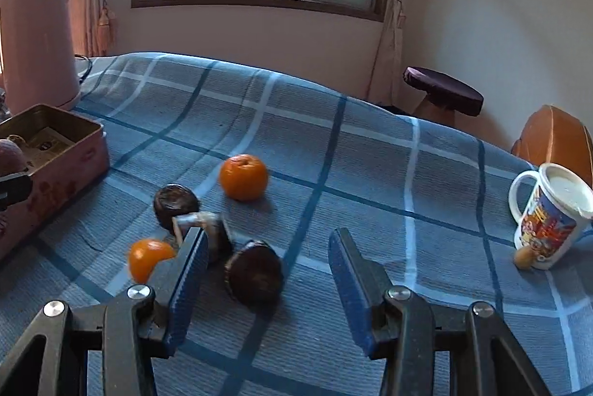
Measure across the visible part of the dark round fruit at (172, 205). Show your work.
Physical size ≈ 3.8 cm
Edges: (157, 220), (190, 189)
Size in the image = √((190 − 157)² + (220 − 189)²) = 45 px
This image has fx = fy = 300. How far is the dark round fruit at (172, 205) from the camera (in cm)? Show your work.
Depth = focal length × physical size / size in the image = 300 × 3.8 / 45 = 25.3 cm
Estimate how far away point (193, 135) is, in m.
0.375
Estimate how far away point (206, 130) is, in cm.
38.7
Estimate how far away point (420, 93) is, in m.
2.148
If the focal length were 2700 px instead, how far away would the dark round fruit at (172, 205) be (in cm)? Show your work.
Depth = focal length × physical size / size in the image = 2700 × 3.8 / 45 = 228.0 cm
